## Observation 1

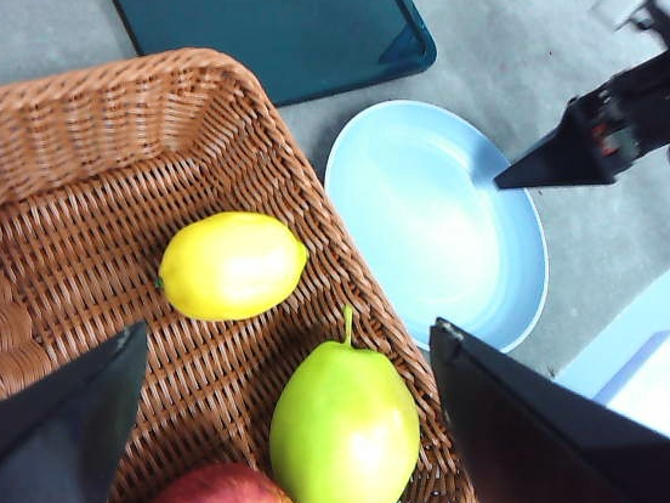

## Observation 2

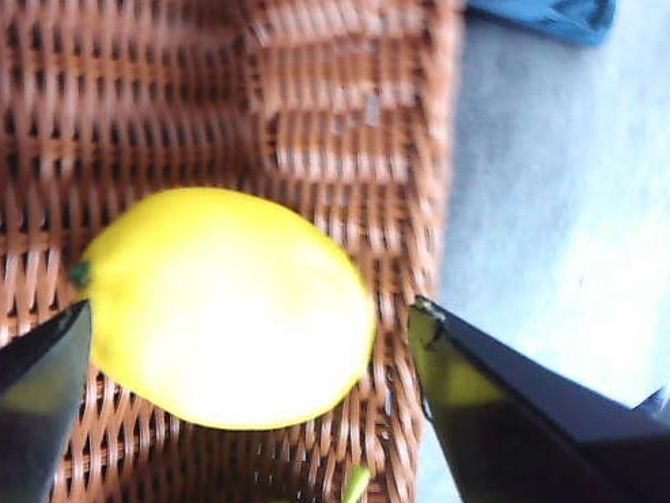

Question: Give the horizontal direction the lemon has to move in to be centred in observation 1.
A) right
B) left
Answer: A

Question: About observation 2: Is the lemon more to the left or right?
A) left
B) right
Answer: A

